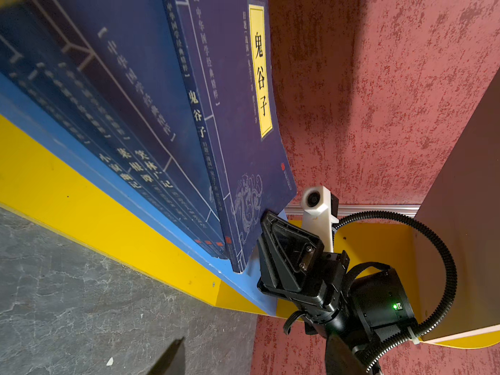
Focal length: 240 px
[request] Left/right offset of the yellow label with respect to the end effector?
[reply] 0.4 centimetres to the right.
[request] To get my fingers lined up with the navy book at (219, 30), which way and how far do I move sideways?
[reply] 1.8 centimetres to the left.
[request] What distance separates the navy book at (219, 30) from the camera?
[reply] Approximately 13.4 centimetres.
[request] Approach-axis distance from fingertips to the yellow label, please.
[reply] Approximately 14.9 centimetres.
